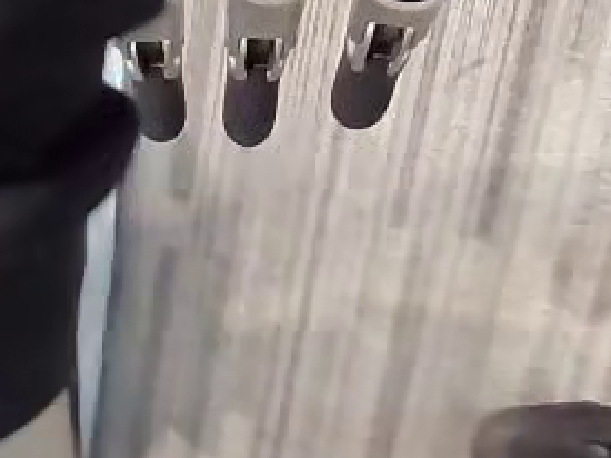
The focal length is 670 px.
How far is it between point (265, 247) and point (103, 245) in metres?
0.160

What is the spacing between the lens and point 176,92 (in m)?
0.152

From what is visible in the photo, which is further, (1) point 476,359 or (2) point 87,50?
(1) point 476,359

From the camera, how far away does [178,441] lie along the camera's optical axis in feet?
2.252

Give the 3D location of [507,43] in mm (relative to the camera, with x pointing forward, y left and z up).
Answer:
(514, -150, 139)

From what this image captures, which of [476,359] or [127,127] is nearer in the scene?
[127,127]

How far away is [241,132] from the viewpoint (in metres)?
0.183

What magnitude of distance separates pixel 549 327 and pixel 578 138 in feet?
0.470

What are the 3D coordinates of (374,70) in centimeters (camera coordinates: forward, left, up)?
(15.6, -1.6, 3.7)

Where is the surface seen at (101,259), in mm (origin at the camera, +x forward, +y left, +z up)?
(636, 198, -29)

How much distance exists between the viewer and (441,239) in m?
0.554

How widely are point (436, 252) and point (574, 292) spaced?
10.1 cm

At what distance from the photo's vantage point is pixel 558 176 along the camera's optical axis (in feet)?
1.698

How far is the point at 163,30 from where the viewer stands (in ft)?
0.425

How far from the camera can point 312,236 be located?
59.4 cm

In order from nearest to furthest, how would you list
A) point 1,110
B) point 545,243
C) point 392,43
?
point 1,110 < point 392,43 < point 545,243

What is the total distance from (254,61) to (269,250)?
0.460 meters

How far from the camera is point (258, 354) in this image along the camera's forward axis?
0.634 m

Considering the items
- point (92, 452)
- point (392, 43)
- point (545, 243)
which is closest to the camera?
point (392, 43)

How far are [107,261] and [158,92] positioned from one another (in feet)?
1.718

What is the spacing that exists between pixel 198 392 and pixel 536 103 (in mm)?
405

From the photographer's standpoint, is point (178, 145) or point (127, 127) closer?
point (127, 127)

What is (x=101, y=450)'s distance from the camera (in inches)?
28.76
